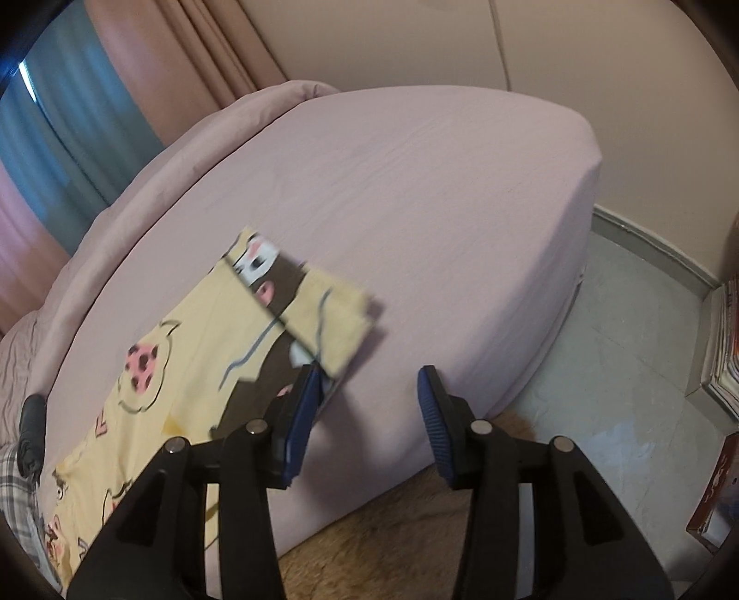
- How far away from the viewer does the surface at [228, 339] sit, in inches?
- about 6.8 inches
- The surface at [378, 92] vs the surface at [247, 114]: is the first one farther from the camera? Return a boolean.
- false
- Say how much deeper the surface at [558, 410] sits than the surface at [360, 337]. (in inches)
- about 13.3 inches
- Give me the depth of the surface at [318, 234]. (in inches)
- about 7.9 inches
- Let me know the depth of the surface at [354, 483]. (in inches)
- about 4.5 inches
